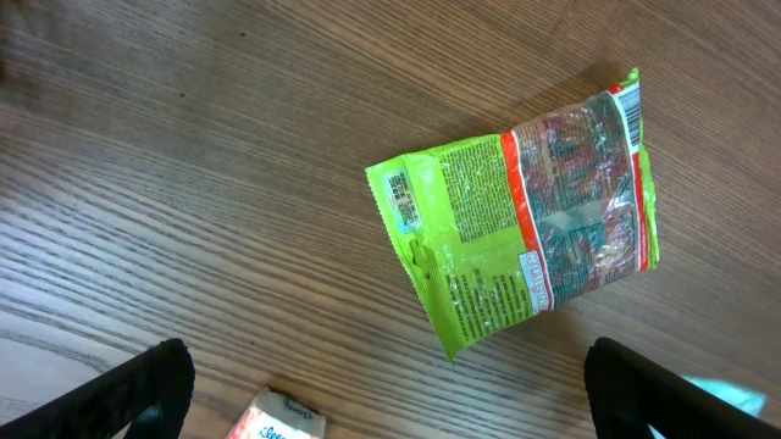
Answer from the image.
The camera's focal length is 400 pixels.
Determine the axial distance between the fingertips and the green packet. In cm, please. Leave out the unit.
Answer: 15.5
In which direction and by how much should the end effector translate sideways to align with the green packet (cm)? Leave out the unit. Count right as positive.
Answer: 7.8
